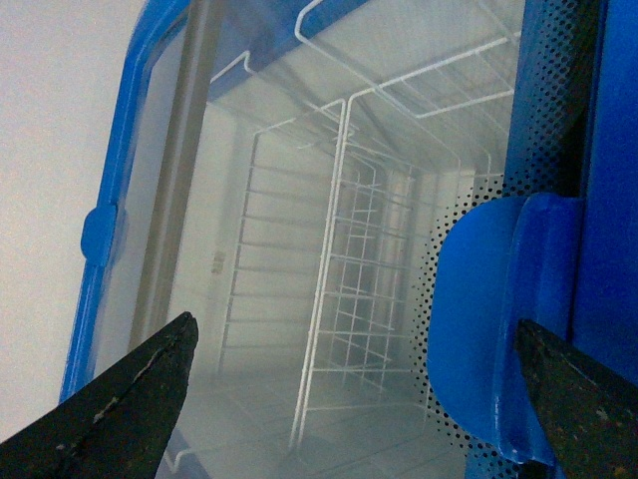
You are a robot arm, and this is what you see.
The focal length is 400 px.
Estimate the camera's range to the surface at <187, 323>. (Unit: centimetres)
9.5cm

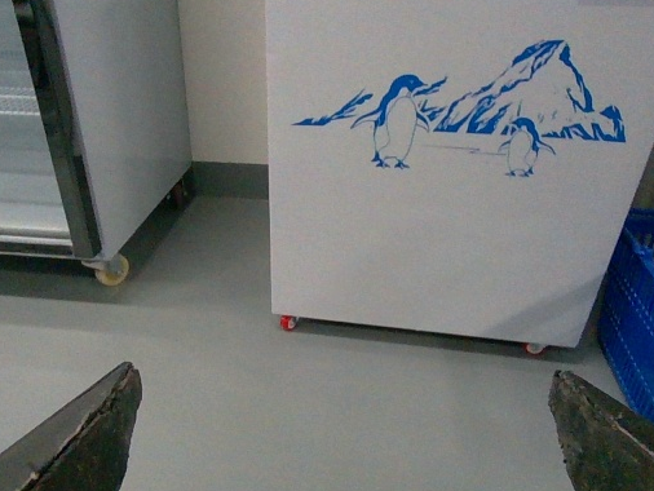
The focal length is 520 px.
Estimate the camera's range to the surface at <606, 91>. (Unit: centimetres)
65.0cm

